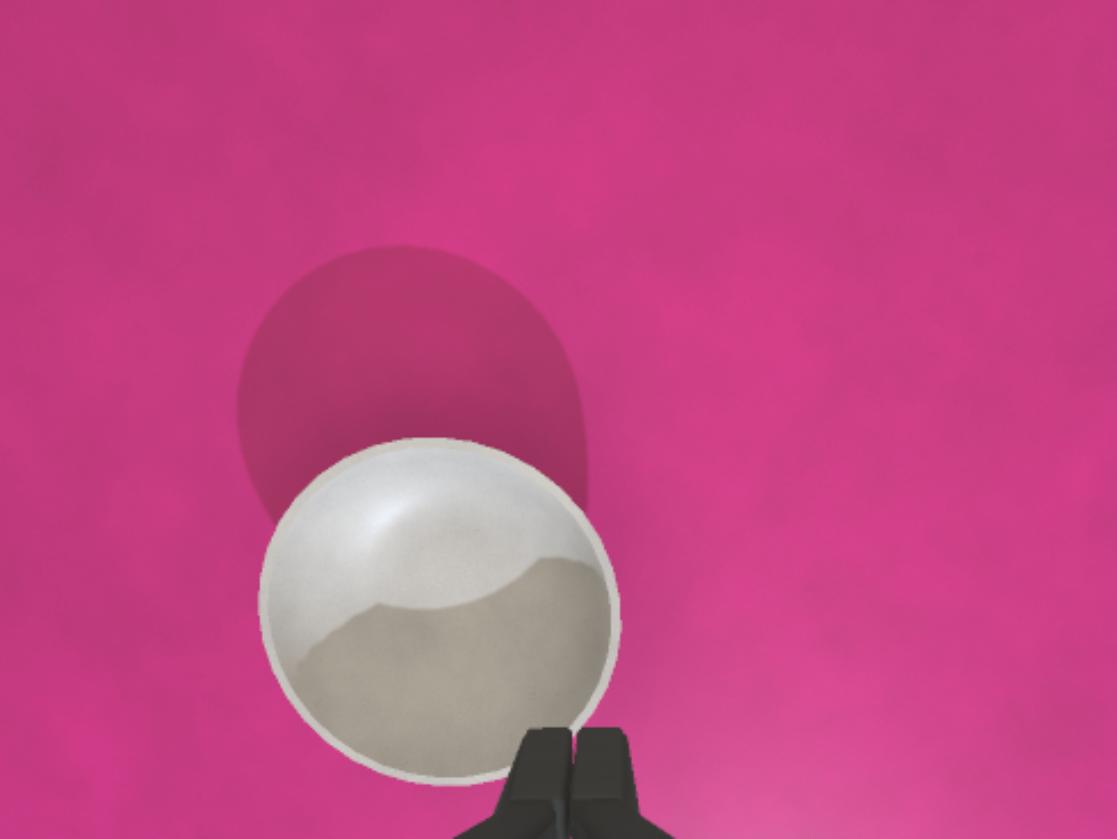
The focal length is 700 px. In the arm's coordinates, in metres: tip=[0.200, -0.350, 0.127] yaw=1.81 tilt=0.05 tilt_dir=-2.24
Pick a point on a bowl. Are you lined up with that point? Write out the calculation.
Bowl: at (438, 609)
Where the gripper would land: (599, 628)
Error right in the picture ≈ -0.059 m
Error up in the picture ≈ 0.001 m
Picture right, in the arm's axes = (cos(yaw), sin(yaw)) = (cos(1.81), sin(1.81)) = (-0.237, 0.972)
Picture up, in the arm's axes = (-sin(yaw), cos(yaw)) = (-0.972, -0.237)
Move = error right × picture right + error up × picture up = -0.059 × (-0.237, 0.972) + 0.001 × (-0.972, -0.237) = (0.013, -0.058) m
Target = tip + move = (0.200, -0.350) + (0.013, -0.058) = (0.213, -0.408) m
Distance to move = √(0.013² + (-0.058)²) = 0.059 m
Lined up (within 0.02 m)? 0.059 ≥ 0.02, so no
